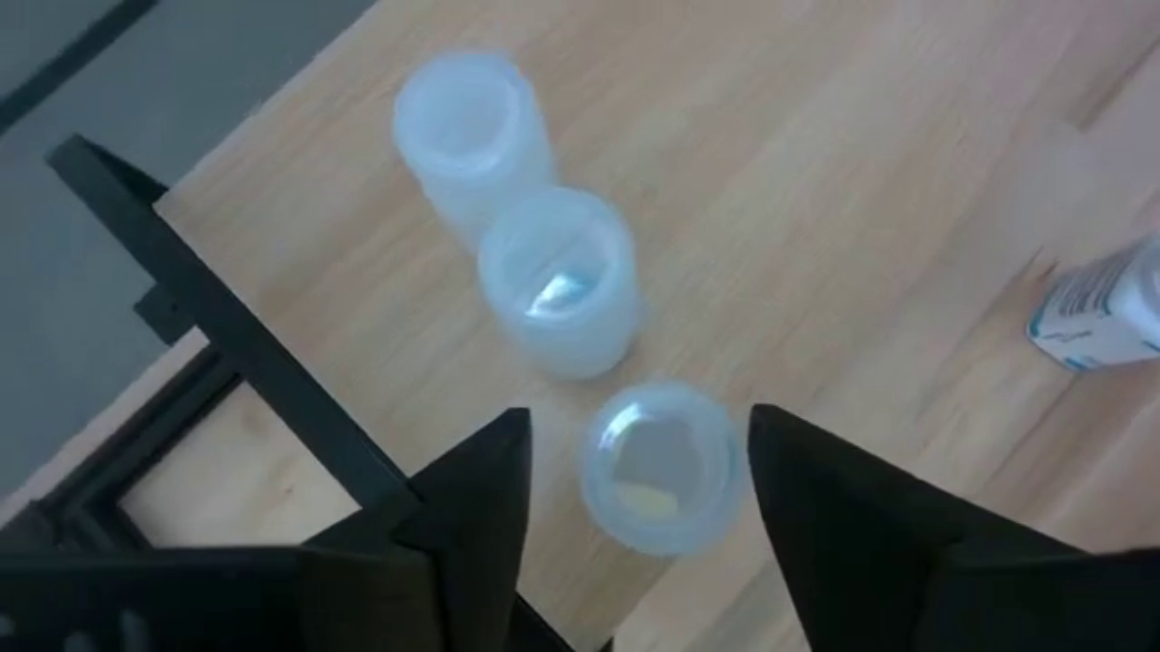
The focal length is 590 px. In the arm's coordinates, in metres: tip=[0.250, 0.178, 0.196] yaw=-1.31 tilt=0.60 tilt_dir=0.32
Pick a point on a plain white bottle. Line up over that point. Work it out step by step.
Plain white bottle: pixel (473, 145)
Going straight down, the gripper lands at: (638, 436)
Offset right in the image ≈ -0.033 m
Offset up in the image ≈ 0.061 m
Image right, in the arm's axes = (cos(yaw), sin(yaw)) = (cos(-1.31), sin(-1.31)) = (0.258, -0.966)
Image up, in the arm's axes = (-sin(yaw), cos(yaw)) = (0.966, 0.258)
Move = offset right × image right + offset up × image up = -0.033 × (0.258, -0.966) + 0.061 × (0.966, 0.258) = (0.050, 0.048) m
Goal = tip + move = (0.250, 0.178) + (0.050, 0.048) = (0.300, 0.226) m
Length of the move = √(0.050² + 0.048²) = 0.069 m
Already lined up (within 0.02 m)? 0.069 ≥ 0.02, so no
